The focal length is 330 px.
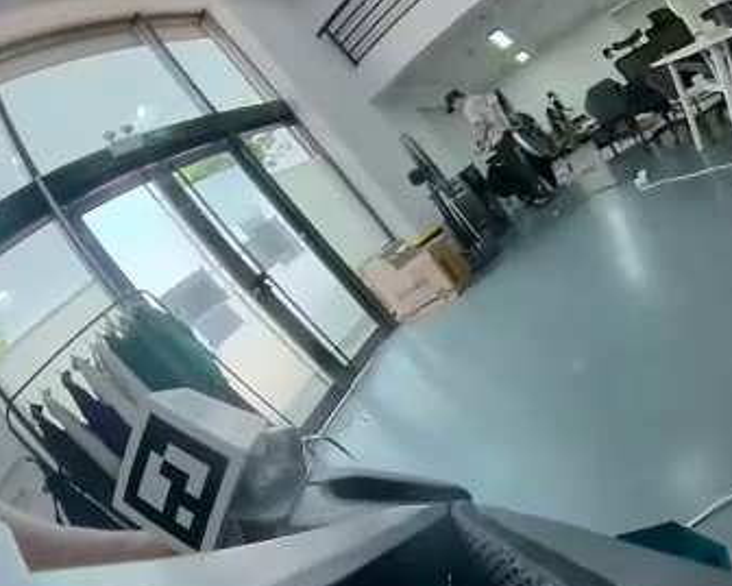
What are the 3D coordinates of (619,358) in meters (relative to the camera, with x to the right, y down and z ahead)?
(0.846, 0.203, 0.878)

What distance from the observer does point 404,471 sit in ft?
4.20

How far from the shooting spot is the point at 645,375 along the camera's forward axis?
73.7 cm

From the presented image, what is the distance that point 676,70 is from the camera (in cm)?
144.0

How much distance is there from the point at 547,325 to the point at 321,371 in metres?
1.81

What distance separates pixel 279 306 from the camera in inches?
104.59

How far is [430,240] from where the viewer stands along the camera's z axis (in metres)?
3.19

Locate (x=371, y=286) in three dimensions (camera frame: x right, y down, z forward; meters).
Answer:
(0.049, -0.064, 3.191)

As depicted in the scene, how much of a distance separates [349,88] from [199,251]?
9.799 ft

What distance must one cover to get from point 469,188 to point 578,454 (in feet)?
10.36

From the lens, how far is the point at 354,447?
1808 mm

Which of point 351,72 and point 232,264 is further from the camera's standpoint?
point 351,72

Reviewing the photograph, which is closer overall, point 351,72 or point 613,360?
point 613,360

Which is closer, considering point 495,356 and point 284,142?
point 495,356

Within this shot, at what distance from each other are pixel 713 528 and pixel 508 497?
1.858ft

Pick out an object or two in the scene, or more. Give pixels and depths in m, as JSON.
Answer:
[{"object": "cardboard box", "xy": [410, 282], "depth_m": 2.923}]

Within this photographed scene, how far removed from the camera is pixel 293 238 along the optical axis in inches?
119.44

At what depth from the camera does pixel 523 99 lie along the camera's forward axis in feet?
21.45
